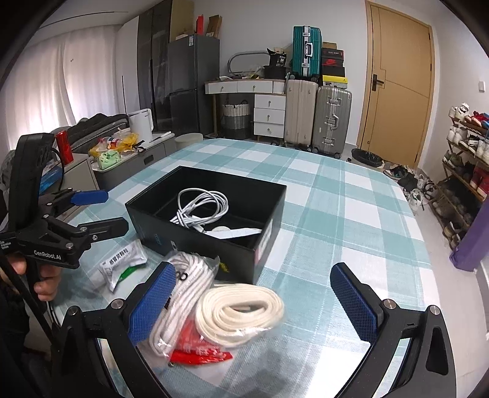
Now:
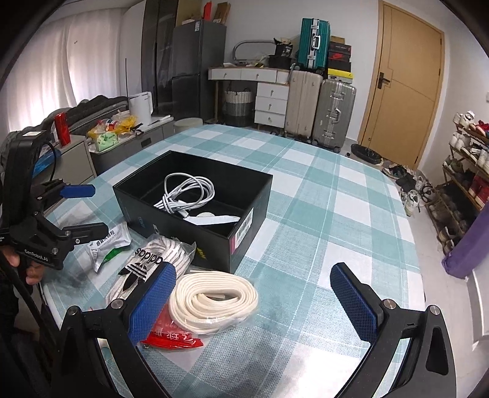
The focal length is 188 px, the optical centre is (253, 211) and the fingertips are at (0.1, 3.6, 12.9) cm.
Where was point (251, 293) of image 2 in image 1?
[277, 302]
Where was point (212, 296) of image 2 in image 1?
[238, 309]
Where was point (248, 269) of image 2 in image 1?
[269, 279]
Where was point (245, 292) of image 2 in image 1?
[271, 302]
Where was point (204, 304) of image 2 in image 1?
[231, 316]
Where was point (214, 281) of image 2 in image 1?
[239, 294]
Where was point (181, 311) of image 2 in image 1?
[209, 326]
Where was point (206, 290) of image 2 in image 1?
[232, 302]
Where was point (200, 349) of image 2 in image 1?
[229, 362]
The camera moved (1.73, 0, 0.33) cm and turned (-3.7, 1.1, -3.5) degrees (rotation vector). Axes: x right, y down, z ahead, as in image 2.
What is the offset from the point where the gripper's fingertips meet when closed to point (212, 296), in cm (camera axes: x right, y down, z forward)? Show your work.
In image 1: (238, 309)
Lens distortion: too large to triangulate
Depth by eye ≈ 17.3 cm
Right of the camera ≈ -4.1 cm
Down from the camera ≈ 8.6 cm
From the fingertips = (right, down, depth) - fingertips = (-4.1, 8.6, 17.3) - (0.1, 3.6, 12.9) = (-4.2, 5.0, 4.4) cm
Is that point where the fingertips would close? no
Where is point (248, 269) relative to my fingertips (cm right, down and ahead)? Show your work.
In image 1: (269, 279)
Lens distortion: too large to triangulate
Depth by eye ≈ 22.6 cm
Right of the camera = (x - centre x) × depth / focal length = (248 - 253) × 22.6 / 188 = -0.6 cm
Down from the camera = (y - centre y) × depth / focal length = (269 - 211) × 22.6 / 188 = 7.0 cm
From the fingertips = (right, down, depth) - fingertips = (-0.6, 7.0, 22.6) - (0.1, 3.6, 12.9) = (-0.7, 3.4, 9.7) cm
Is that point where the fingertips would close? no
